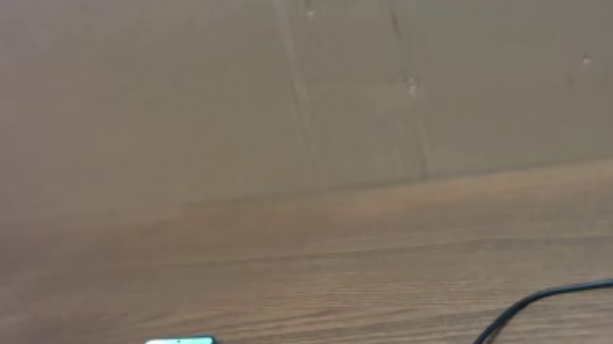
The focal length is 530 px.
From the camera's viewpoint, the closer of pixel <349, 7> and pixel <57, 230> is pixel <349, 7>.
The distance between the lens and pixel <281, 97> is sixty-eight centimetres.
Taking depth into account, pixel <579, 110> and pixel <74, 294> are sixty centimetres apart.
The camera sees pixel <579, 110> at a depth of fifty-four centimetres.
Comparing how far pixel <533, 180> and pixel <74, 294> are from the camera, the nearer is pixel <533, 180>.
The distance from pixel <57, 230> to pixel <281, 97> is forty-five centimetres.
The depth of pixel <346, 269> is fifty centimetres.
